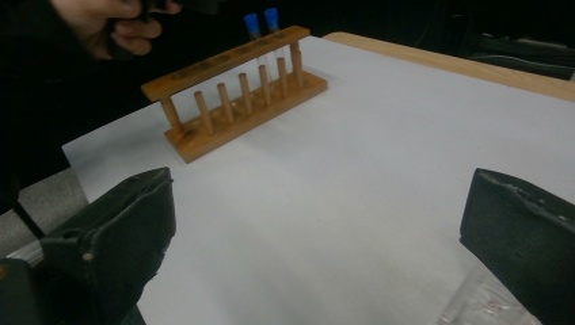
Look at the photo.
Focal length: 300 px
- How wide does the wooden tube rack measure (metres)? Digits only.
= 0.10
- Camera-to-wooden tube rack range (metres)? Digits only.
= 0.38
